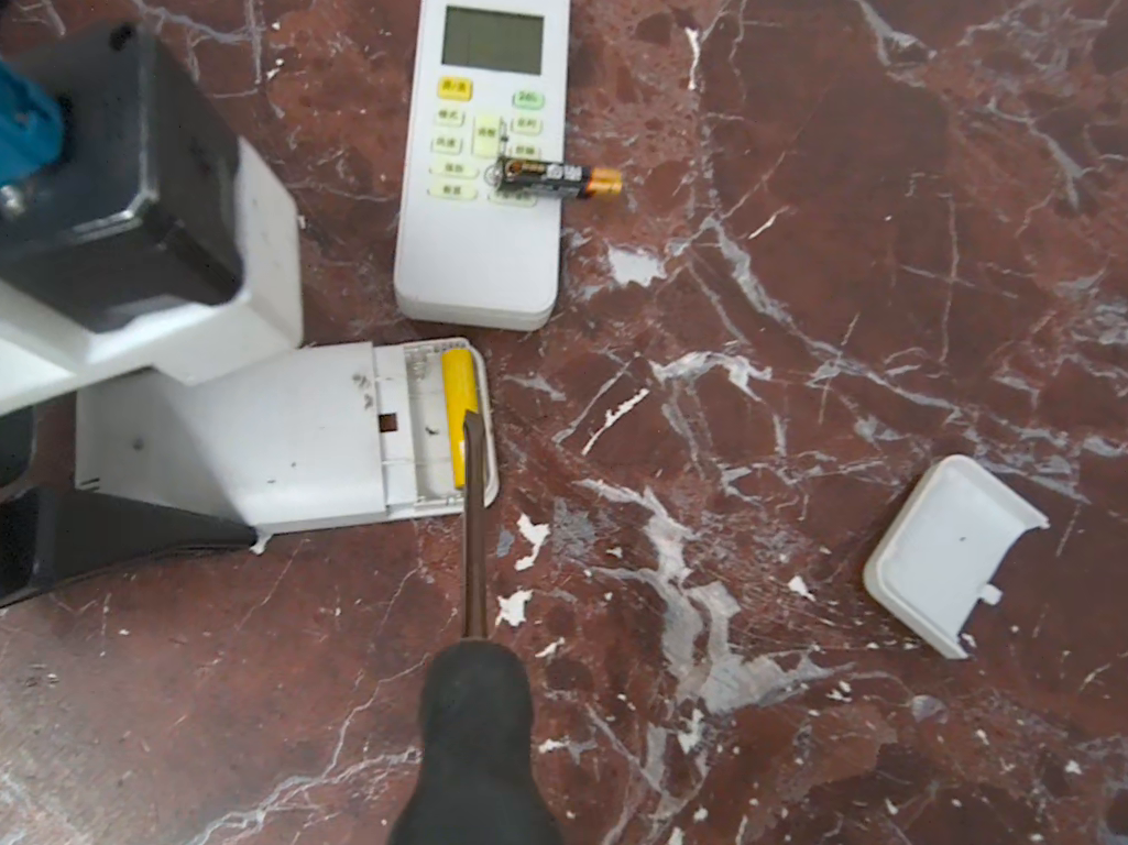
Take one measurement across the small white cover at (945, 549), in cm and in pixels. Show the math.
Physical span ~ 3.7 cm
Endpoints: (898, 518), (990, 578)
Span in pixels = sqrt((990 - 898)**2 + (578 - 518)**2) = 110 px
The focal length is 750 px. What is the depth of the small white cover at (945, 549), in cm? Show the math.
Distance = focal length * physical span / span in pixels = 750 * 3.7 / 110 = 25.2 cm
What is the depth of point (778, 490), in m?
0.252
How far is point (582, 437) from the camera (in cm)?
25.3
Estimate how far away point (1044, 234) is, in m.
0.281
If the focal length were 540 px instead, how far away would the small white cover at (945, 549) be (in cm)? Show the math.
Distance = focal length * physical span / span in pixels = 540 * 3.7 / 110 = 18.2 cm
